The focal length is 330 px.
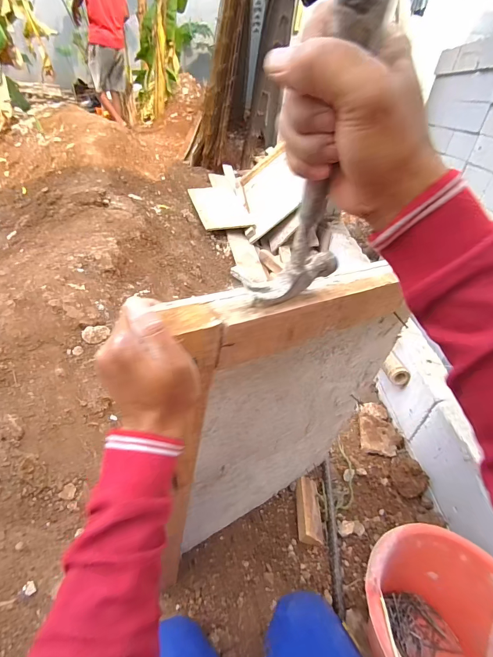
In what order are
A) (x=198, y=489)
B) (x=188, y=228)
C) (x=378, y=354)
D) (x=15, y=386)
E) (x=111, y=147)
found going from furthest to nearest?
1. (x=111, y=147)
2. (x=188, y=228)
3. (x=15, y=386)
4. (x=378, y=354)
5. (x=198, y=489)

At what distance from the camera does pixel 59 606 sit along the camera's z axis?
22.9 cm

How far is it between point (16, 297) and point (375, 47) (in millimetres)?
1070

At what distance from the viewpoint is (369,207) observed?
230 mm

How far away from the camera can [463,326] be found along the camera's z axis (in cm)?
22.5

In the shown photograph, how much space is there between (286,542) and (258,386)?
546 mm

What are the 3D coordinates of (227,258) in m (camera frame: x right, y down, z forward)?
(-0.119, -0.414, 1.959)

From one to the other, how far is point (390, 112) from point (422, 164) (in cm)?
3.8

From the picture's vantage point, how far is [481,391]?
0.244 meters

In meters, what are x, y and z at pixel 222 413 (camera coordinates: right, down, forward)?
(-0.034, 0.121, 0.467)

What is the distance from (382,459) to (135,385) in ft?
3.292

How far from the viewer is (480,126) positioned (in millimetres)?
1420

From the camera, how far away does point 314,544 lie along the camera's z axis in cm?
80.4

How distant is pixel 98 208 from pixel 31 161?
1185 mm

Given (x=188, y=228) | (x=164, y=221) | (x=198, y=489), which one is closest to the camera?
(x=198, y=489)

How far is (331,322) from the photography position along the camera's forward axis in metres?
0.407

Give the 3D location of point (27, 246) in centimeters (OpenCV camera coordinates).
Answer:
(-91.1, -34.1, 133.7)

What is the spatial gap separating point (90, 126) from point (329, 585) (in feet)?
9.383

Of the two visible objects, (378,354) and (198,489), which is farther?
(378,354)

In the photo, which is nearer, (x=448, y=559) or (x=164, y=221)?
(x=448, y=559)

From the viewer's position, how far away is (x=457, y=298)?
22.3 centimetres

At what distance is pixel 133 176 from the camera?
82.78 inches

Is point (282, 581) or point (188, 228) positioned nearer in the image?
point (282, 581)
